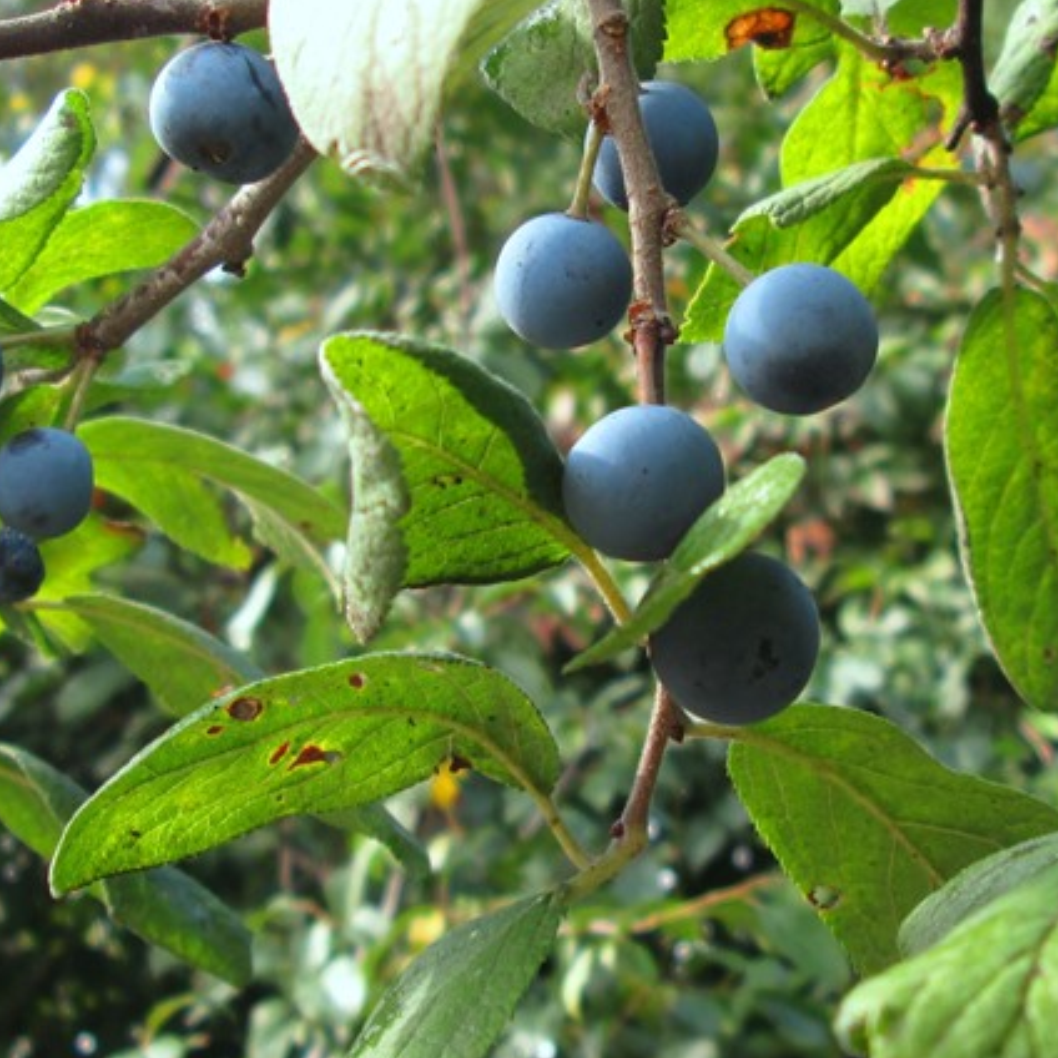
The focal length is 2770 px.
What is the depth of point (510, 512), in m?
0.211
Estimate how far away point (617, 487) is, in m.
0.206
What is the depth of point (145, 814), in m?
0.215
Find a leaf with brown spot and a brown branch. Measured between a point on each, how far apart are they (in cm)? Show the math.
Leaf with brown spot: at (308, 759), depth ≈ 21.6 cm
Brown branch: at (630, 148), depth ≈ 21.3 cm
Gap in the image plane ≈ 5.4 cm
Depth gap = 21.6 - 21.3 = 0.3 cm
Distance = sqrt(gap in the image plane^2 + depth gap^2) = sqrt(5.4^2 + 0.3^2) = 5.4 cm
